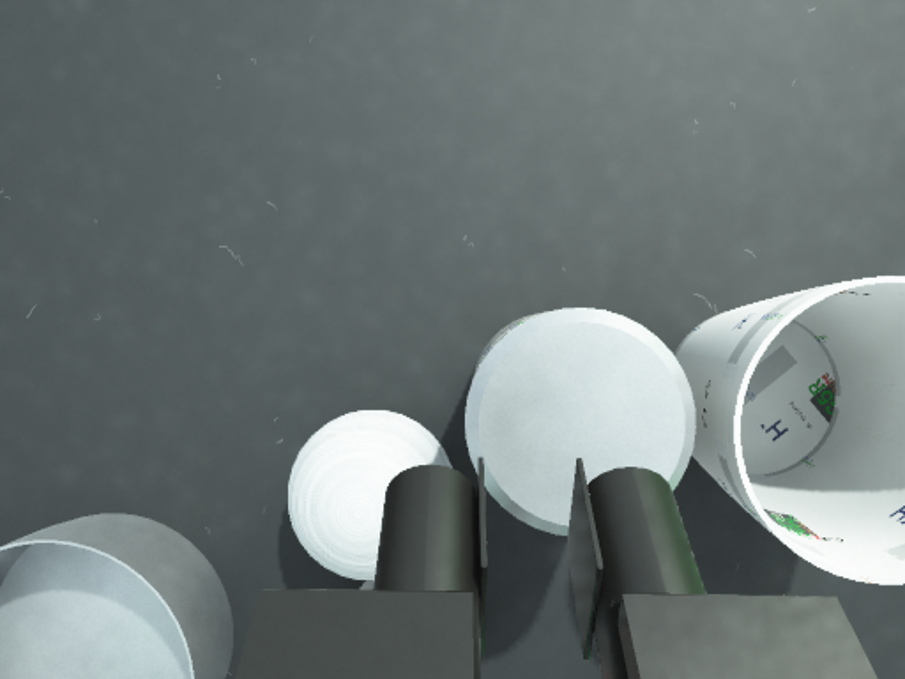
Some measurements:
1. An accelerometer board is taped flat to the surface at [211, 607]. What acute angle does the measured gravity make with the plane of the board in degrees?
~3°
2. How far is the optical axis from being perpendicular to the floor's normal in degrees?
~87°
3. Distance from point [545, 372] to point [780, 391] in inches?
~6 inches
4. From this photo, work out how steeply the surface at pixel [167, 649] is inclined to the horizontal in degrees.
~0°
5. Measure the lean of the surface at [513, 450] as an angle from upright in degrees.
~90°
